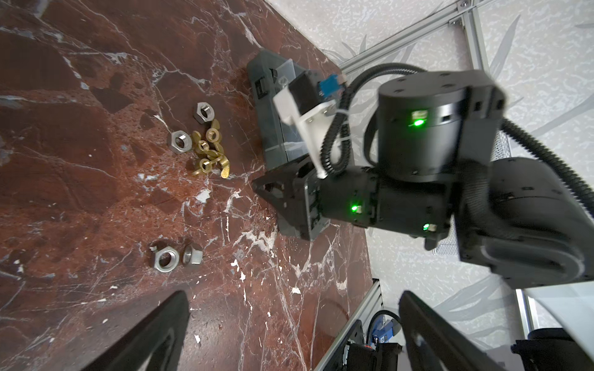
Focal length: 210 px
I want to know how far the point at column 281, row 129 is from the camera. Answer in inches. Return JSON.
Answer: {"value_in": 13.5}
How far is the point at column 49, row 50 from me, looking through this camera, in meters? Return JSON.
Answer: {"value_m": 0.181}
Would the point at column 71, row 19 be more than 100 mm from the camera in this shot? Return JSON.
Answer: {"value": true}
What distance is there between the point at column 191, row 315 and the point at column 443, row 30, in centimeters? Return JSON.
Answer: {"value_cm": 86.3}
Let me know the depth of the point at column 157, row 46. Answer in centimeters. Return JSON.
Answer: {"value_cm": 25.3}
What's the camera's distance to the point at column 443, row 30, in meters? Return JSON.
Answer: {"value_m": 0.601}
